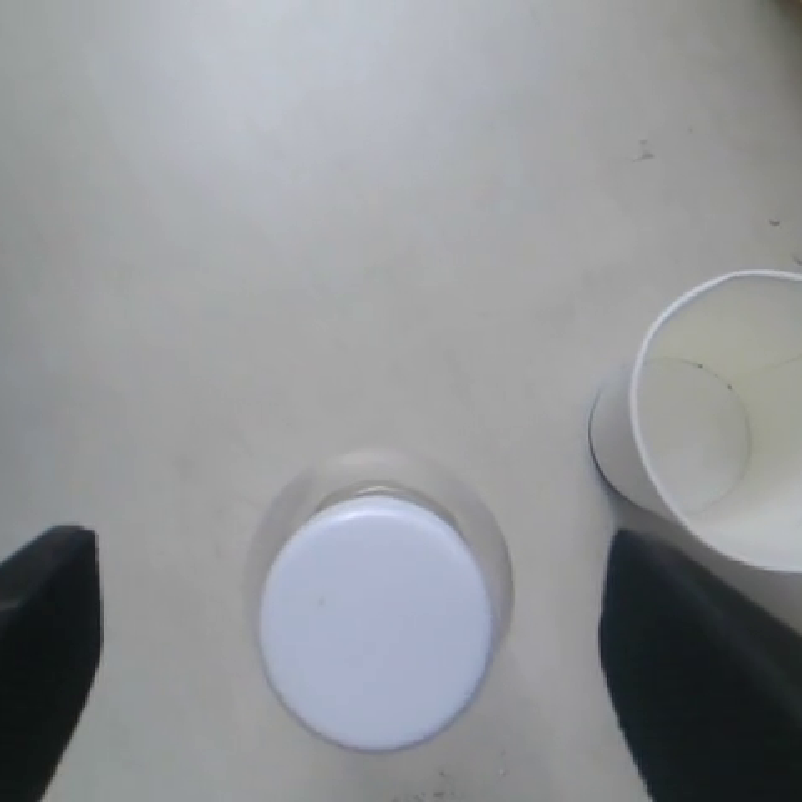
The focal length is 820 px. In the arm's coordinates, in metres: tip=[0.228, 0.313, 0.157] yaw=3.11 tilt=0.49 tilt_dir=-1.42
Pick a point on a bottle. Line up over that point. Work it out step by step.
Bottle: pixel (370, 624)
Where the gripper would land: (363, 572)
Gap right in the image ≈ 0.001 m
Gap up in the image ≈ -0.008 m
Image right, in the arm's axes = (cos(yaw), sin(yaw)) = (cos(3.11), sin(3.11)) = (-1.000, 0.032)
Image up, in the arm's axes = (-sin(yaw), cos(yaw)) = (-0.032, -1.000)
Move = gap right × image right + gap up × image up = 0.001 × (-1.000, 0.032) + (-0.008) × (-0.032, -1.000) = (-0.001, 0.008) m
Target = tip + move = (0.228, 0.313) + (-0.001, 0.008) = (0.227, 0.321) m
Distance to move = √((-0.001)² + 0.008²) = 0.008 m
Lined up before the move (within 0.02 m)? 0.008 < 0.02, so yes
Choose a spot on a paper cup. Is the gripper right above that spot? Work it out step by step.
Paper cup: pixel (746, 426)
Where the gripper would land: (363, 572)
Gap right in the image ≈ 0.121 m
Gap up in the image ≈ 0.035 m
Image right, in the arm's axes = (cos(yaw), sin(yaw)) = (cos(3.11), sin(3.11)) = (-1.000, 0.032)
Image up, in the arm's axes = (-sin(yaw), cos(yaw)) = (-0.032, -1.000)
Move = gap right × image right + gap up × image up = 0.121 × (-1.000, 0.032) + 0.035 × (-0.032, -1.000) = (-0.122, -0.031) m
Target = tip + move = (0.228, 0.313) + (-0.122, -0.031) = (0.106, 0.282) m
Distance to move = √((-0.122)² + (-0.031)²) = 0.126 m
Lined up (within 0.02 m)? 0.126 ≥ 0.02, so no
